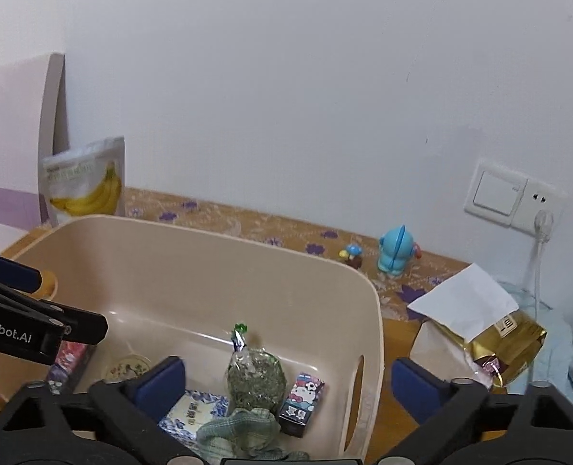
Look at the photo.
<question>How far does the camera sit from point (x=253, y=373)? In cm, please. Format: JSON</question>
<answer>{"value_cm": 28.5}</answer>
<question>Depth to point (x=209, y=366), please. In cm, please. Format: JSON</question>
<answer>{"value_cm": 31.8}</answer>
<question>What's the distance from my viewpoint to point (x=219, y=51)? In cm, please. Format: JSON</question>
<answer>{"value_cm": 52.0}</answer>
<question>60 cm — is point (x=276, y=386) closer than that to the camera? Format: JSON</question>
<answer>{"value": true}</answer>
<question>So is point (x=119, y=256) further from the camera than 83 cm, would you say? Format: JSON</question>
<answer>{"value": false}</answer>
